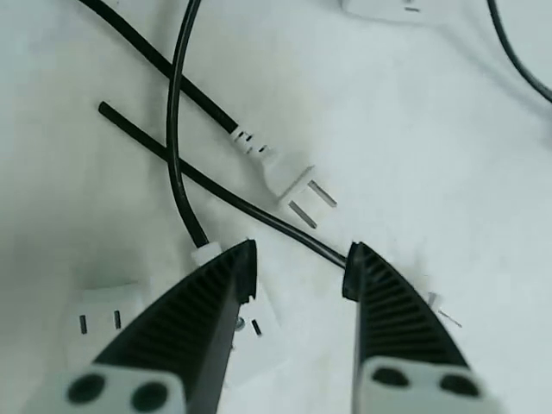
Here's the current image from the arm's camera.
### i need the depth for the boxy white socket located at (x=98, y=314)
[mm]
~154 millimetres

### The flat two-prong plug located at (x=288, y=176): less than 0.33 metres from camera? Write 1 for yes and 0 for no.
1

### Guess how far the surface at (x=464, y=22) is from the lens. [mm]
~186 millimetres

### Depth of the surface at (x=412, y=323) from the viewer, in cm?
~9.3 centimetres

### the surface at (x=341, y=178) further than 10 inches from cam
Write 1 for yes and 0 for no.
0

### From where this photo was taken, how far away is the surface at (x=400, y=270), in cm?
~18.2 centimetres

